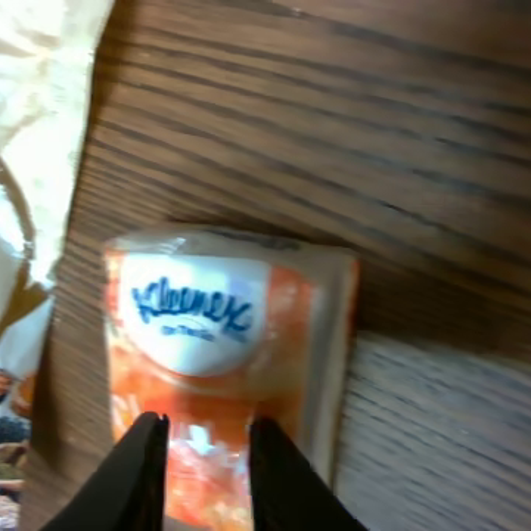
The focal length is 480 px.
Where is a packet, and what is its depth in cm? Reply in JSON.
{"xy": [230, 300], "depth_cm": 9.2}
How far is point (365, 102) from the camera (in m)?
0.094
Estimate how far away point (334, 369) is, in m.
0.105
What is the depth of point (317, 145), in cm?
10.2
